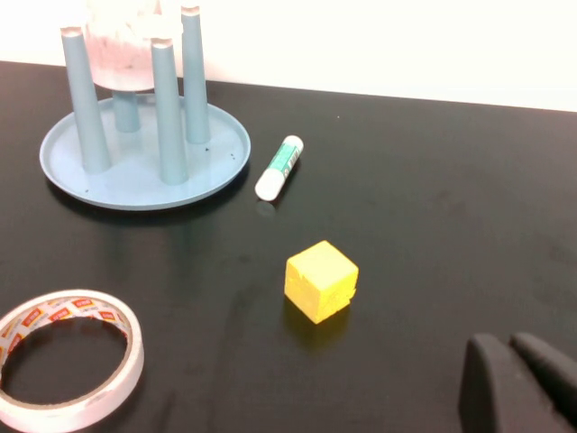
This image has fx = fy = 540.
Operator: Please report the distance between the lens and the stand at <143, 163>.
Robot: I'd say 20.0 inches.
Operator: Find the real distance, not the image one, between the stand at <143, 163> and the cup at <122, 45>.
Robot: Somewhere around 4.2 inches.
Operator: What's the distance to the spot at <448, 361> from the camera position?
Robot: Roughly 14.4 inches from the viewpoint.
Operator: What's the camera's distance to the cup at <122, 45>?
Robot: 17.9 inches, roughly.
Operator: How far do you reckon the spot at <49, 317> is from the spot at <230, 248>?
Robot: 5.5 inches
